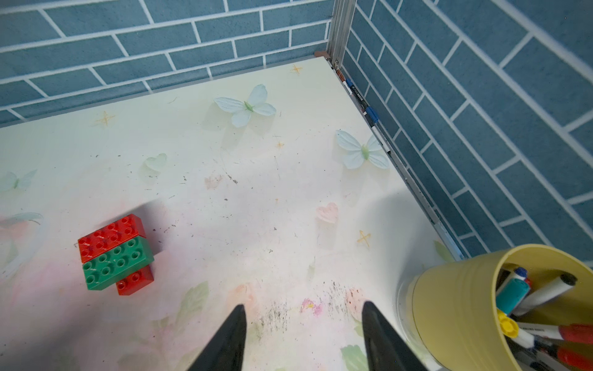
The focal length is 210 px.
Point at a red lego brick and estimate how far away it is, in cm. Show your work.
Position in the image: (126, 228)
Edge pixels: (105, 226), (114, 247)
Size in the image = √((114 - 105)² + (247 - 226)²) = 23 px
Actual size ≈ 3.0 cm
Distance from the camera = focal length × actual size / size in the image = 210 × 3.0 / 23 = 27.4 cm
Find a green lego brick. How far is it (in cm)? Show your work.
Position in the image: (130, 257)
Edge pixels: (110, 250), (124, 277)
Size in the image = √((124 - 110)² + (277 - 250)²) = 30 px
Actual size ≈ 3.8 cm
Distance from the camera = focal length × actual size / size in the image = 210 × 3.8 / 30 = 26.6 cm
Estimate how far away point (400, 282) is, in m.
0.31
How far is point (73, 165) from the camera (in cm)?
34.6
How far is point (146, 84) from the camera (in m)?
0.42
